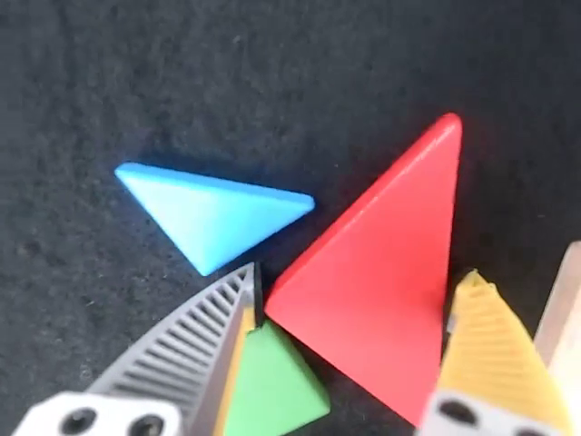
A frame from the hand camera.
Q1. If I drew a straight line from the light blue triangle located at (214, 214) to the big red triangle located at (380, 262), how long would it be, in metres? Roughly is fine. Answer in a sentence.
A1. The distance of the light blue triangle located at (214, 214) from the big red triangle located at (380, 262) is about 0.04 metres.

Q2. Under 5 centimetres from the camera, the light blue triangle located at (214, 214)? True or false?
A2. False

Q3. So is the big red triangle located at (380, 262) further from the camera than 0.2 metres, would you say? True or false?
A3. False

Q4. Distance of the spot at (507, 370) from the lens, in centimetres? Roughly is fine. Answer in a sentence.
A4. The spot at (507, 370) is at a depth of 9 centimetres.

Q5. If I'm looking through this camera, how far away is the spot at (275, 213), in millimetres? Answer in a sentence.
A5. The spot at (275, 213) sits 97 millimetres from the camera.

